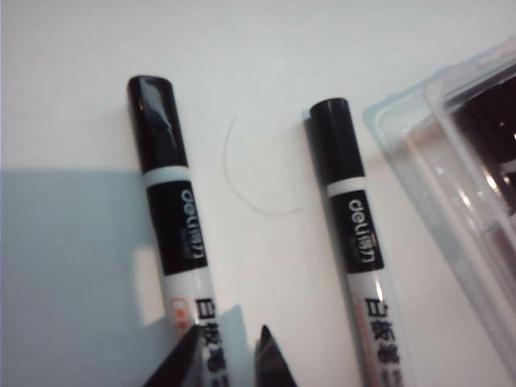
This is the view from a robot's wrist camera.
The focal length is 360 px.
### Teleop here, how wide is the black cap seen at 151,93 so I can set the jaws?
1.3 centimetres

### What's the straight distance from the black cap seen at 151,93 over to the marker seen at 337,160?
6.7 centimetres

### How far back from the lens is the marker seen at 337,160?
13.1 centimetres

